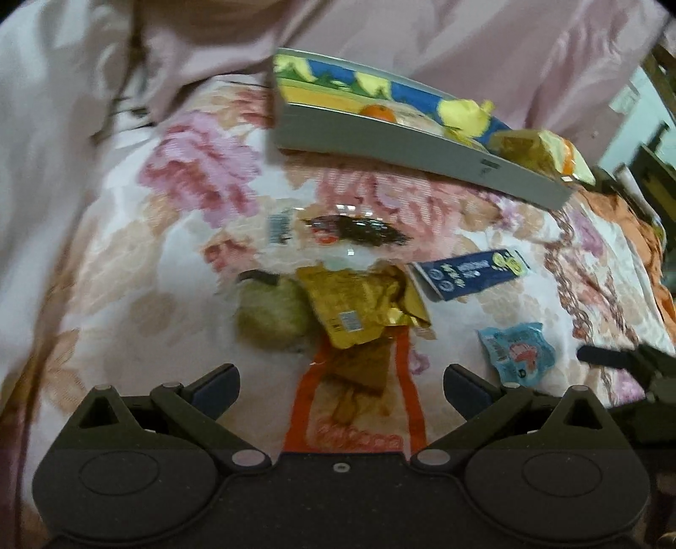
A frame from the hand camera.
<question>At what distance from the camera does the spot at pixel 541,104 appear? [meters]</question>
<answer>0.545 meters.</answer>
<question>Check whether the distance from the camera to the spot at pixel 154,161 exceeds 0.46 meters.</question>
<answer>Nope.</answer>
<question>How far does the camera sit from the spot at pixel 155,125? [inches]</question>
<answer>10.3 inches.</answer>
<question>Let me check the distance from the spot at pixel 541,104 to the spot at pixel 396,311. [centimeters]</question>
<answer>71.7 centimeters.</answer>
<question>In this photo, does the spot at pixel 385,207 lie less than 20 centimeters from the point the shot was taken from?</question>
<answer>Nope.</answer>
